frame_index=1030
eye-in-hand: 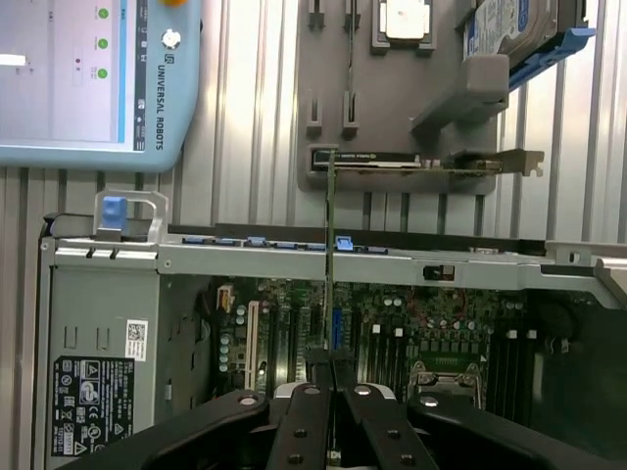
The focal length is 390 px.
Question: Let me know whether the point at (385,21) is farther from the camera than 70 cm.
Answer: Nope

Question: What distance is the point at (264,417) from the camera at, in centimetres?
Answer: 9.6

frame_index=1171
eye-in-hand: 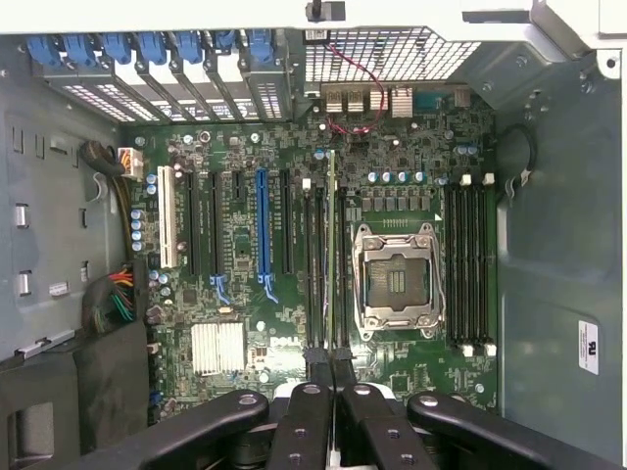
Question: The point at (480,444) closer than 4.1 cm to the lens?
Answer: Nope

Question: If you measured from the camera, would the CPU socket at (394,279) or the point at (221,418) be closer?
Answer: point at (221,418)

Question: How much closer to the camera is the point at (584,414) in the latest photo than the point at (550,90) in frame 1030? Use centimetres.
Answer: 17.2

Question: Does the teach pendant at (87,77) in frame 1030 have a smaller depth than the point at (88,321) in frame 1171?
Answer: Nope

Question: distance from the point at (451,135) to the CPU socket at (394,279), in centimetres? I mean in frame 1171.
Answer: 13.7

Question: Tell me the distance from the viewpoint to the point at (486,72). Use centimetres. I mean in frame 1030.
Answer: 26.1

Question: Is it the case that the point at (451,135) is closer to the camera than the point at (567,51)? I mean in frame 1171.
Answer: Nope

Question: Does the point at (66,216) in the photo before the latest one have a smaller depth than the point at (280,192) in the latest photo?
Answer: Yep

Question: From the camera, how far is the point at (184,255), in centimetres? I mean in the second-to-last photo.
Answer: 23.4

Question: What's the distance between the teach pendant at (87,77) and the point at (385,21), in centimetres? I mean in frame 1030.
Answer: 29.6

